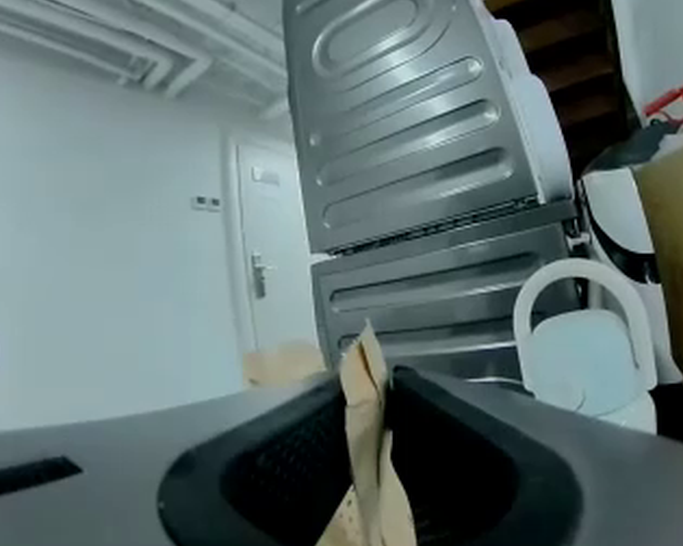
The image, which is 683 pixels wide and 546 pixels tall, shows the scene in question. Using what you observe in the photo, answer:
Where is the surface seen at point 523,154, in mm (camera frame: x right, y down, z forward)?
(284, -177, 439)

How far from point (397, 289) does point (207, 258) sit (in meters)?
1.775

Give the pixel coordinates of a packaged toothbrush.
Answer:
[361, 540]

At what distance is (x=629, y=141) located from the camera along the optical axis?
0.803 m

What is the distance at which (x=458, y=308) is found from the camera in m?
0.526

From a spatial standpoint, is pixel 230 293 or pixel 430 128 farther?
pixel 230 293

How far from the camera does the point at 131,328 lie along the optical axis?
1666 millimetres

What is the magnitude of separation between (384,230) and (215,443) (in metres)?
0.549

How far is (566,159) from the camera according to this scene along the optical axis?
1.471ft

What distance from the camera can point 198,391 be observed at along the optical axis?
190.1cm

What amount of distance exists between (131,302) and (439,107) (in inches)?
71.67

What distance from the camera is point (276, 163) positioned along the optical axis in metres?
2.635

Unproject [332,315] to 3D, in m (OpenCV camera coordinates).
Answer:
(-0.018, 0.086, 0.678)

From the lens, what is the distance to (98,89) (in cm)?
154.9

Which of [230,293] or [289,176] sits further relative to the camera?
[289,176]

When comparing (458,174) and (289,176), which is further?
(289,176)

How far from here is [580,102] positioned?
1544 mm

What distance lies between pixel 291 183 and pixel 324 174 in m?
2.197
